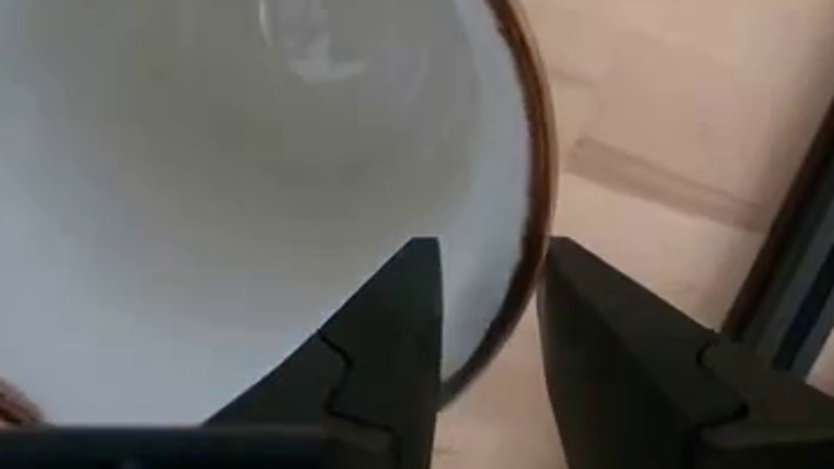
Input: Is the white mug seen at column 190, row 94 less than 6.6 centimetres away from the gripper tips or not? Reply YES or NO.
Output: NO
